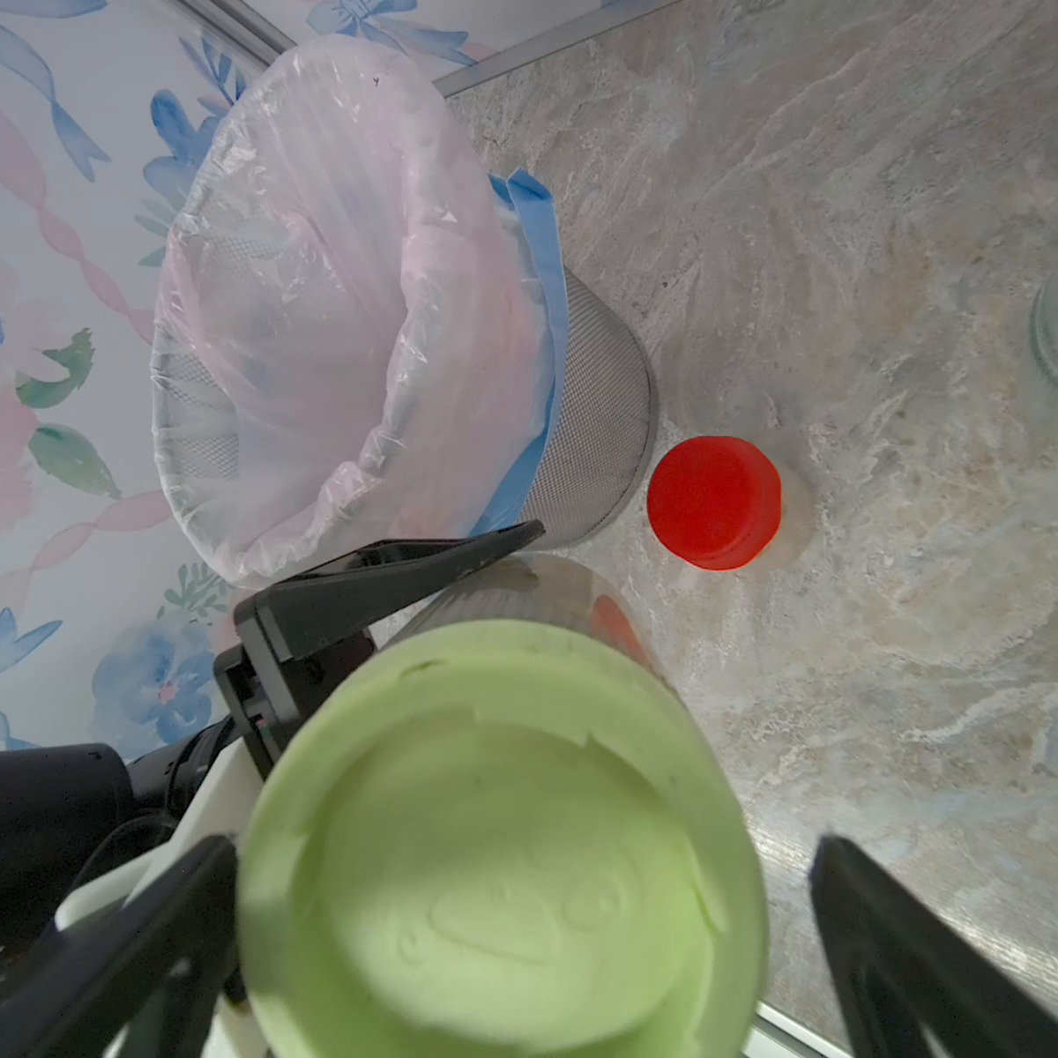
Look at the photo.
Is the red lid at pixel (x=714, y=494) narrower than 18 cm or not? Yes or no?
Yes
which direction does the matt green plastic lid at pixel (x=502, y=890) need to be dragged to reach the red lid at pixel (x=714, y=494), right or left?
Right
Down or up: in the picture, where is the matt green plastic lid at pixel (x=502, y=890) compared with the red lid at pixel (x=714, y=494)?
Down
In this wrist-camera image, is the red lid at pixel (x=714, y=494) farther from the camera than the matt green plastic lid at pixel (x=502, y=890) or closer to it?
Farther
